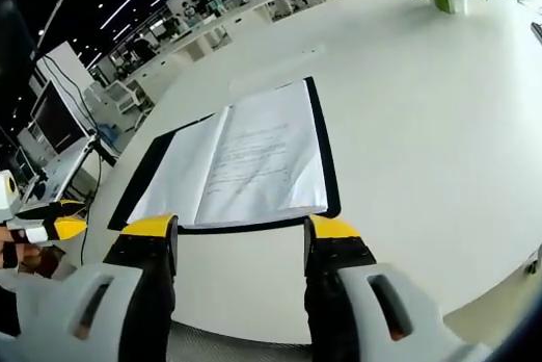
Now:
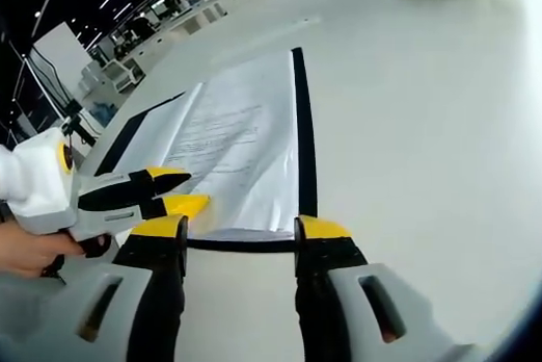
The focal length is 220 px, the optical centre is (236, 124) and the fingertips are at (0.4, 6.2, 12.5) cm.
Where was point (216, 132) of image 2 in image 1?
[251, 145]
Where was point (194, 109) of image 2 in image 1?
[228, 128]
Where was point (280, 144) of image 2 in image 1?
[309, 152]
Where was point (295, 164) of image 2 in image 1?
[321, 169]
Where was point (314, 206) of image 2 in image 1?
[337, 201]
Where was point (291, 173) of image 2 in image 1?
[320, 174]
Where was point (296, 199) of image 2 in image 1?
[325, 194]
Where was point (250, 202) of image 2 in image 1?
[294, 192]
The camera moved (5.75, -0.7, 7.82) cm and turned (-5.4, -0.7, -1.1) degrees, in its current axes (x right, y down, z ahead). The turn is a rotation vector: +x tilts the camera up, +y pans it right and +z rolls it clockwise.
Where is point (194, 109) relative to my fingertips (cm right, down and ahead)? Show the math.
In image 1: (228, 128)
Lens distortion: small
With the camera's turn undone = (228, 128) rotated by (5.4, 0.7, 1.1) degrees = (231, 107)
Shift in x = 231 - 194 = 37 px
Pixels from centre = 231 - 236 = -5 px
Depth = (focal length * move right - pixels from centre * move ahead) / shift = (220 * 5.75 - (-5) * 7.82) / 37 = (1265 - (-39.1)) / 37 = 1304.1 / 37 = 35.2 cm
Right of the camera = (x - centre x) * depth / focal length = (194 - 236) * 35.2 / 220 = -6.7 cm
Down from the camera = (y - centre y) * depth / focal length = (109 - 124) * 35.2 / 220 = -2.4 cm
From the fingertips = (right, down, depth) - fingertips = (-6.7, -2.4, 35.2) - (0.4, 6.2, 12.5) = (-7.1, -8.6, 22.7) cm
If I closed now, would that point be between the fingertips? no
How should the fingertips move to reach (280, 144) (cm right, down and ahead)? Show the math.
In image 1: (309, 152)
Lens distortion: too large to triangulate
Depth by eye ≈ 20.6 cm
Right of the camera = (x - centre x) * depth / focal length = (280 - 236) * 20.6 / 220 = 4.1 cm
Down from the camera = (y - centre y) * depth / focal length = (144 - 124) * 20.6 / 220 = 1.9 cm
From the fingertips = (right, down, depth) - fingertips = (4.1, 1.9, 20.6) - (0.4, 6.2, 12.5) = (3.7, -4.3, 8.1) cm
If I closed now, would that point be between the fingertips? no
